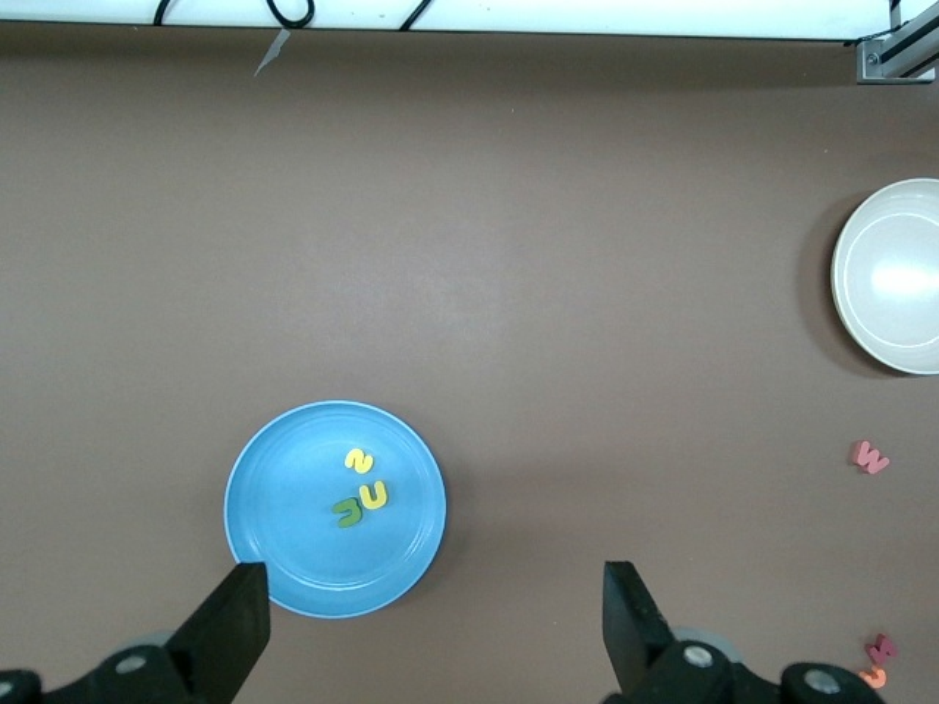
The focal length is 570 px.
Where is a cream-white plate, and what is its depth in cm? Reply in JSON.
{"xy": [895, 280], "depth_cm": 57.9}
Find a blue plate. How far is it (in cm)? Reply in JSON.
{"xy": [280, 518], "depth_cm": 52.8}
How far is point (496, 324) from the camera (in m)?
0.553
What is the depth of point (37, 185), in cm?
52.2
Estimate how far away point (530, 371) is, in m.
0.555
